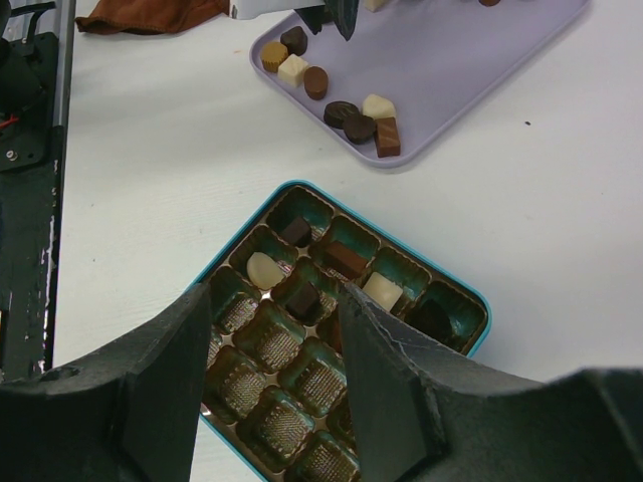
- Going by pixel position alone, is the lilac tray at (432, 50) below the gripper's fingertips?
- no
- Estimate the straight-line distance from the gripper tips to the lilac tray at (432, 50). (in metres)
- about 0.397 m
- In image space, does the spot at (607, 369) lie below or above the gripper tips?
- below
